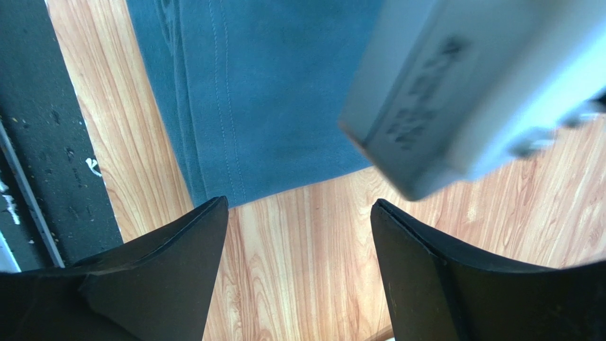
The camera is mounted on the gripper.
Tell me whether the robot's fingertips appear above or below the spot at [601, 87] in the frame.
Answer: The robot's fingertips appear below the spot at [601, 87] in the frame.
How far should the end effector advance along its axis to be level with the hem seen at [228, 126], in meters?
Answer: About 0.049 m, forward only.
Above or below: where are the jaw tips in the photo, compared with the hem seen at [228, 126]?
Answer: In the photo, the jaw tips are below the hem seen at [228, 126].
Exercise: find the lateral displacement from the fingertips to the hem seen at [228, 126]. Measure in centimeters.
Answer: Just about 4.0 cm to the left.
